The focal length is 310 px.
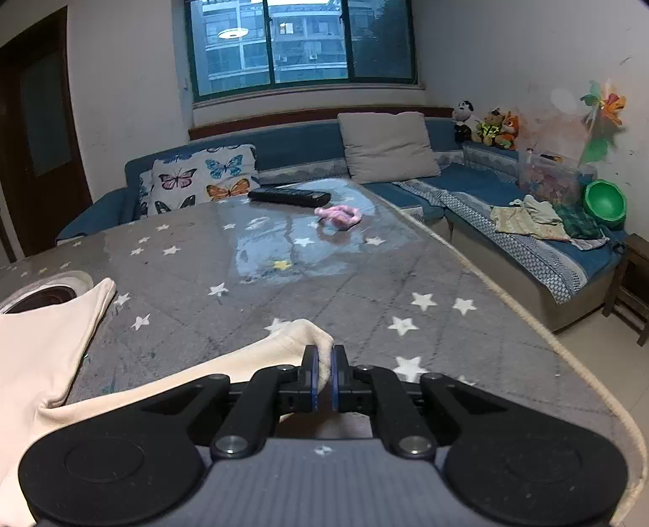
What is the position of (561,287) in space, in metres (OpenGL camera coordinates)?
(0.809, -0.070, -0.838)

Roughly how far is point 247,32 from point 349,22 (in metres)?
0.91

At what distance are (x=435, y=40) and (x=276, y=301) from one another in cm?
288.6

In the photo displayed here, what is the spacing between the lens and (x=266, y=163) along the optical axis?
176.0 cm

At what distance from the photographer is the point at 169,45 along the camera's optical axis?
144.8 cm

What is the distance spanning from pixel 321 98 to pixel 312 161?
2.777 ft

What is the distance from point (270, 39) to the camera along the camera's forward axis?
2147 millimetres

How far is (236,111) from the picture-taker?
2.14 metres

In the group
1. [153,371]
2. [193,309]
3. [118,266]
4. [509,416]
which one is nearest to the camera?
[509,416]

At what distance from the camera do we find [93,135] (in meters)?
1.52

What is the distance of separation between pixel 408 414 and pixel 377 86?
285.2cm

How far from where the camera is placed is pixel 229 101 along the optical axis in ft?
6.90

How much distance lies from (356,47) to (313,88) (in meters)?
0.67

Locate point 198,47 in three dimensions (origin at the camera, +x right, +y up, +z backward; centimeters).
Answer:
(-104.9, 184.1, -201.0)

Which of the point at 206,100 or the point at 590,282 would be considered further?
the point at 206,100

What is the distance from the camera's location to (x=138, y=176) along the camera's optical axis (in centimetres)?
160.9

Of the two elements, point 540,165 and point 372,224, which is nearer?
point 372,224

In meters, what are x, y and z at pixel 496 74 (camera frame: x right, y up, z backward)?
(1.181, 1.322, -1.623)

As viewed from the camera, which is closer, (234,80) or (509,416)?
(509,416)

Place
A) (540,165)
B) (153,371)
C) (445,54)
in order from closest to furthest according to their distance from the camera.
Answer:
1. (153,371)
2. (540,165)
3. (445,54)

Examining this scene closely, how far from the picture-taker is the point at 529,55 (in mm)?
1282

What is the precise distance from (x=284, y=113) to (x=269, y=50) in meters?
0.81

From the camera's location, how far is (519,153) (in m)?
1.46
